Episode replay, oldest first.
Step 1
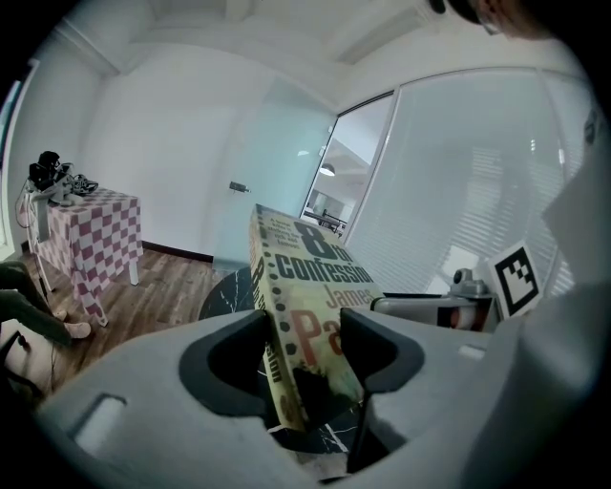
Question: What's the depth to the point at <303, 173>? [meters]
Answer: 1.63 m

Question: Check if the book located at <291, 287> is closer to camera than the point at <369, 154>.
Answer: Yes

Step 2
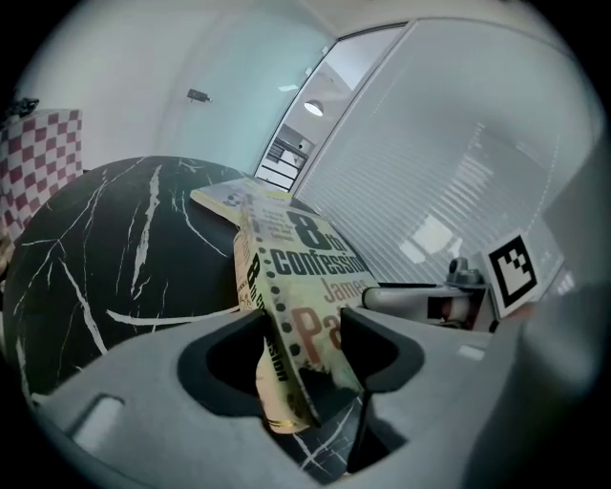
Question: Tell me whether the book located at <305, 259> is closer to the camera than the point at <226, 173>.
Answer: Yes

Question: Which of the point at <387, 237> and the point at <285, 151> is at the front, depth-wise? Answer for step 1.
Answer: The point at <387, 237>

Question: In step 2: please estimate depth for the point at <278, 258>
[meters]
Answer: 0.12 m

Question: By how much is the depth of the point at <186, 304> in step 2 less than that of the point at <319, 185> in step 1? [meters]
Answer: 2.38 m

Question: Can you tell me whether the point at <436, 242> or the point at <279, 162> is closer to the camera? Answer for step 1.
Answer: The point at <436, 242>

